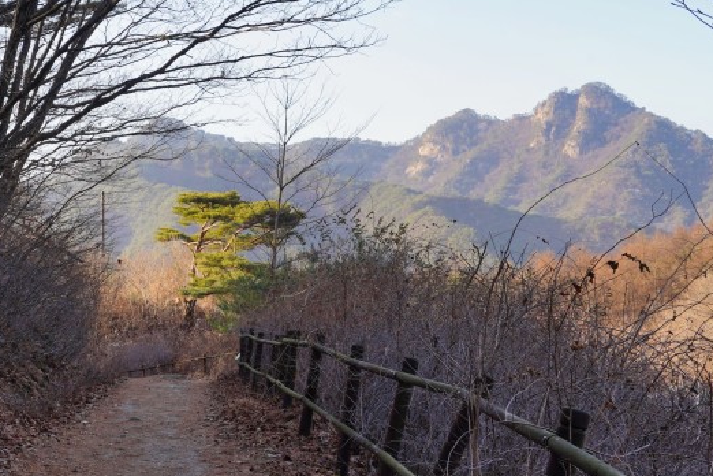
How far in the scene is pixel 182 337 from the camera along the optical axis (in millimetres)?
48674

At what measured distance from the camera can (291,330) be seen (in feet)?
59.0

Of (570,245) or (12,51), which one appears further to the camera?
(12,51)

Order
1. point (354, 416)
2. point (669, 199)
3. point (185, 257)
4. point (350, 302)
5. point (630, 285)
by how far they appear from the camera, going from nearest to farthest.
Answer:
point (669, 199) < point (630, 285) < point (354, 416) < point (350, 302) < point (185, 257)

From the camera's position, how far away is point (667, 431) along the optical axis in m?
5.32

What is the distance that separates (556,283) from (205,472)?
5.45 m

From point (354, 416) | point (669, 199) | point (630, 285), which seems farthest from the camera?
point (354, 416)

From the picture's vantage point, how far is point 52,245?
59.9ft

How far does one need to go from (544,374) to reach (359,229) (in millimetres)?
11302

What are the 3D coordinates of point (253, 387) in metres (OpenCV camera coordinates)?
(-2.05, 2.95, 20.32)

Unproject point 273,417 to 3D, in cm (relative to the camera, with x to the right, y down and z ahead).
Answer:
(-119, 255, 1469)

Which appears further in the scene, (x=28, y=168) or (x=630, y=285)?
(x=28, y=168)

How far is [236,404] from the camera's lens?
1825 cm

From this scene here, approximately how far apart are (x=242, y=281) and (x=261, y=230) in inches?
335

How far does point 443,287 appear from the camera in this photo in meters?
11.7

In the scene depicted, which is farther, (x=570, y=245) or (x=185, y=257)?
(x=185, y=257)

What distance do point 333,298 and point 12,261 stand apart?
5.28m

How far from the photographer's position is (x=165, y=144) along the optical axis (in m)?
19.2

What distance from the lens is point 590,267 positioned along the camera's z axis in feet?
20.4

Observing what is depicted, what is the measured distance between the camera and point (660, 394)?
224 inches

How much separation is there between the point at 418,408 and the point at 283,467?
1928mm

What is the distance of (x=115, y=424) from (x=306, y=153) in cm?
2406

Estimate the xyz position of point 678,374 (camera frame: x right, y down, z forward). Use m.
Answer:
(1.65, 0.69, 5.47)
